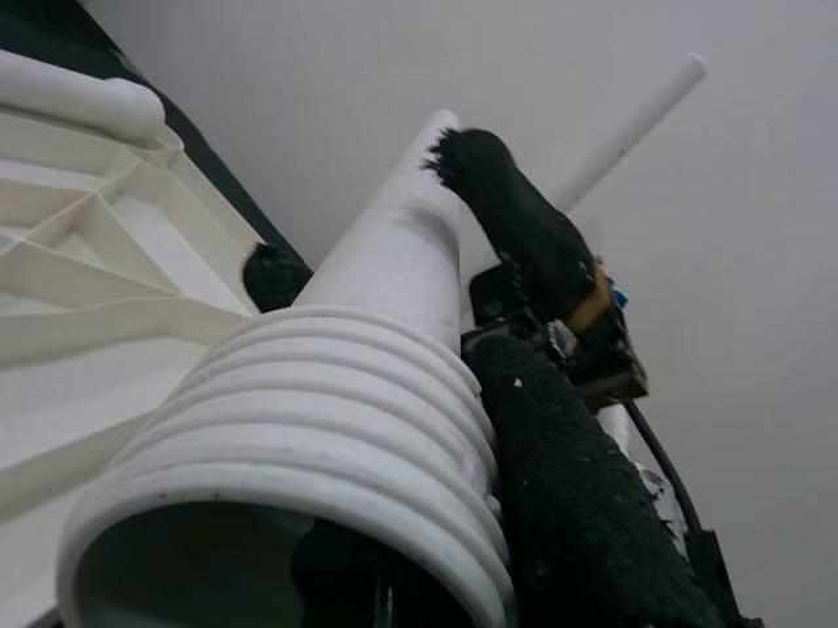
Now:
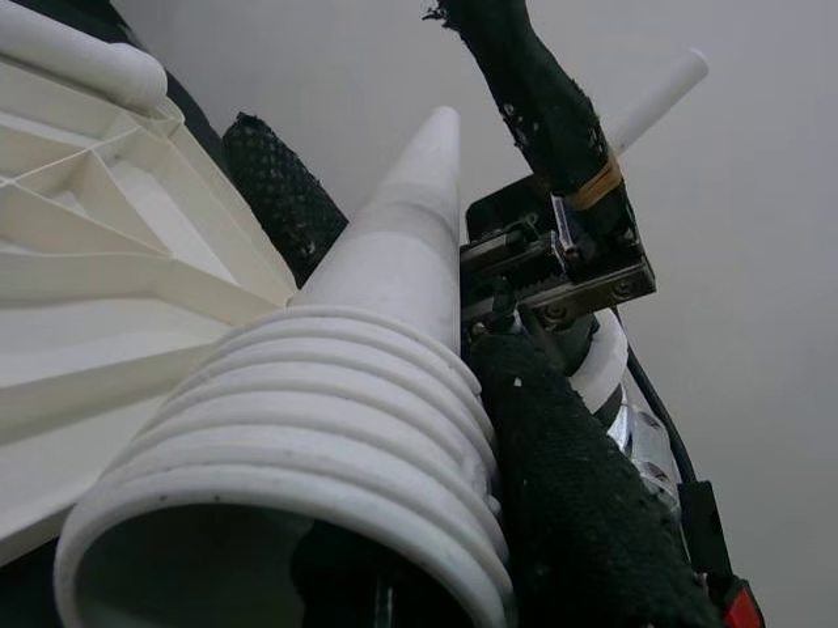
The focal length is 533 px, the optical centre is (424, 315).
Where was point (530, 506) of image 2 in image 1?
on the gripper
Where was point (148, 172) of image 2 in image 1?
[151, 206]
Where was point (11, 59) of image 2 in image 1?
[12, 108]
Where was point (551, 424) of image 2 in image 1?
on the gripper
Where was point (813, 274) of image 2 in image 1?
[814, 273]
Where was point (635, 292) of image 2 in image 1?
moved
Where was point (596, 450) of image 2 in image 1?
on the gripper
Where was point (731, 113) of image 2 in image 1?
[728, 115]
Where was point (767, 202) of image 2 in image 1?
[767, 203]
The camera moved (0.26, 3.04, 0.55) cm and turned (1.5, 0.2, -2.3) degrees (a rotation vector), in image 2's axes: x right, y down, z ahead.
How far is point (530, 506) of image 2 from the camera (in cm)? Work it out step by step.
Match in image 1: it moves with the camera, so can't triangulate
Depth: about 7.4 cm
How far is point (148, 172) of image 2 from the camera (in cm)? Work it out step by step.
Match in image 1: (151, 206)
Lens distortion: small
Corrected for the turn = (151, 206) rotated by (-1.5, -0.2, 2.3) degrees = (154, 209)
Disparity in y = 209 - 172 = 37 px
Pixels from centre = 209 - 315 = -106 px
Depth = (focal length * move down - pixels from centre * move ahead) / disparity = (533 * 3.04 - (-106) * 0.55) / 37 = (1620.32 - (-58.3)) / 37 = 1678.62 / 37 = 45.4 cm
